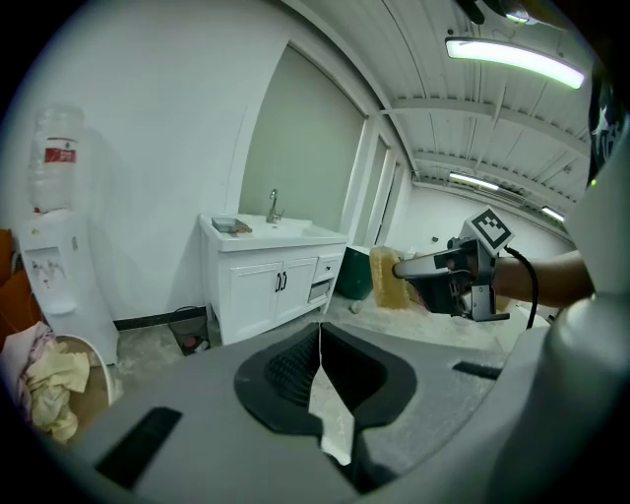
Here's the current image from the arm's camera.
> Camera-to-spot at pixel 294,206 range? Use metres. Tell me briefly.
I'd say 1.54 m.
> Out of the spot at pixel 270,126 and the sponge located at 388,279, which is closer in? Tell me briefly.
The closer one is the sponge located at 388,279.
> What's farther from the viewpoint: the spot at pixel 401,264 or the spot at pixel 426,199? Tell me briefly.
That would be the spot at pixel 426,199.
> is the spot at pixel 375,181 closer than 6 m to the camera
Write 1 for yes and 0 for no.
1
